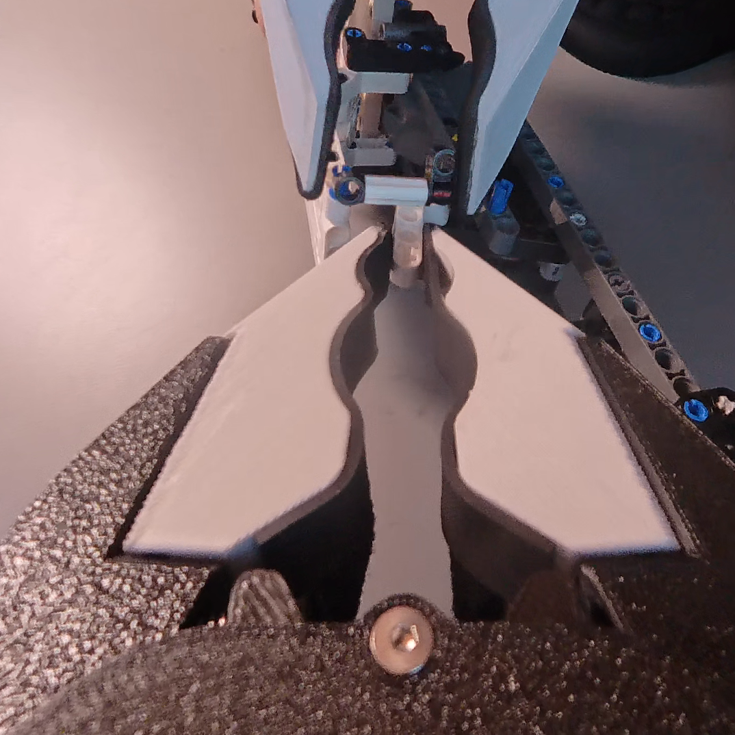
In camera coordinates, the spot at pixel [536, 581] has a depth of 6.3 centimeters.
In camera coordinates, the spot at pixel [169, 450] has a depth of 8.1 centimeters.
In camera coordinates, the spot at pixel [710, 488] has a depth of 7.0 centimeters.
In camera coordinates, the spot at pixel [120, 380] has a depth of 20.6 centimeters.
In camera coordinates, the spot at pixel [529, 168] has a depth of 16.0 centimeters.
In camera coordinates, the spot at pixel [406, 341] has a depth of 20.4 centimeters.
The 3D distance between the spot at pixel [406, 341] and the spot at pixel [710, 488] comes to 14.0 centimeters.
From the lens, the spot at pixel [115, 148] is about 25.0 centimeters away.
